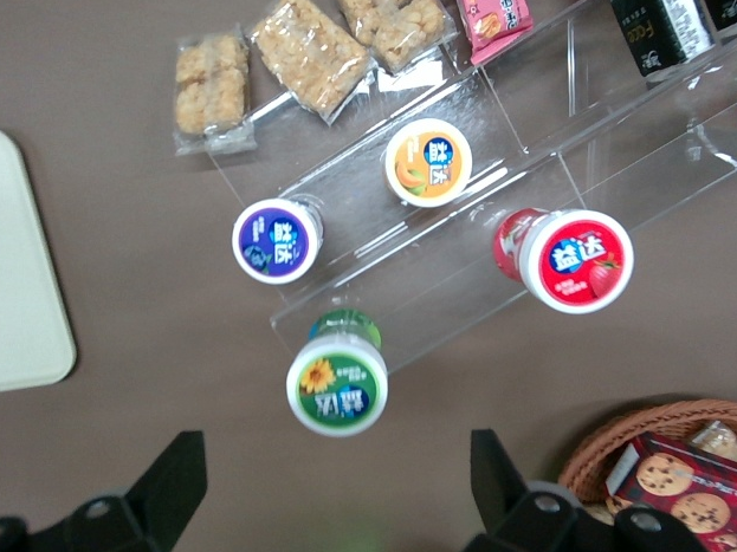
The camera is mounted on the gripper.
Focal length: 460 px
Do you have the green gum in sight? (Y/N)
=> Y
